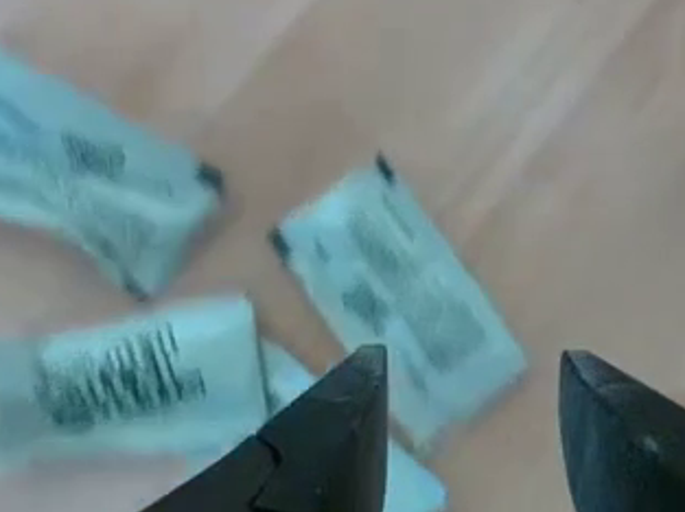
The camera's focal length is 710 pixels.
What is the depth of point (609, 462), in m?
0.088
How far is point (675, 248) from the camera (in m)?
0.184
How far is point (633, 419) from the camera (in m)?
0.082
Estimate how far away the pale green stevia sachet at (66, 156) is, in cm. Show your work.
Physical span: about 3.1 cm
Opposite edges: (30, 226), (97, 100)
Apparent span = sqrt((97 - 30)^2 + (226 - 100)^2) = 143 px
Distance from the camera = focal length * physical span / apparent span = 710 * 3.1 / 143 = 15.4 cm
